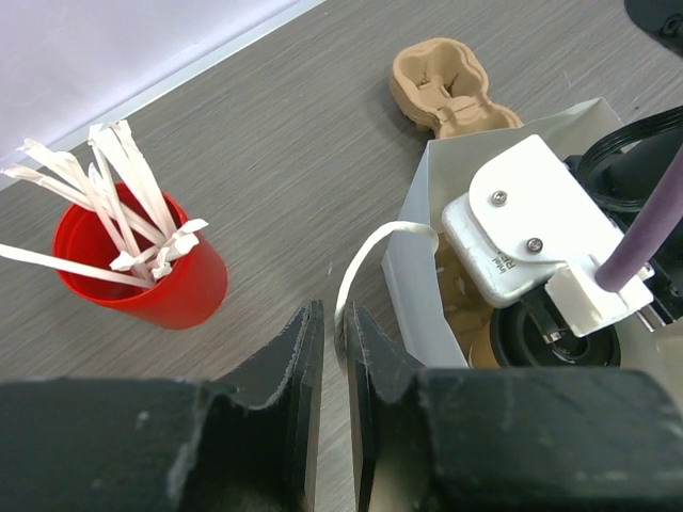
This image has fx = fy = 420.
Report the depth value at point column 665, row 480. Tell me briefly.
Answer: Looks like 1.2 inches.
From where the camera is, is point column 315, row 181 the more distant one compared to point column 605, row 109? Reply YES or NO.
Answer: YES
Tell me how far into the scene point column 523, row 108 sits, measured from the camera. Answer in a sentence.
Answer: It's about 22.3 inches away.
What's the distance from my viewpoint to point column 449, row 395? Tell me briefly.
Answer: Maybe 1.3 inches.
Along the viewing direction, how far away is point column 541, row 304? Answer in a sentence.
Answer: The depth is 5.4 inches.
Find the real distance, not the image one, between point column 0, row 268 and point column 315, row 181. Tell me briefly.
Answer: About 15.0 inches, straight-line.
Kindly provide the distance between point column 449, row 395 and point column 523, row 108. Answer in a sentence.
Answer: I'd say 24.5 inches.
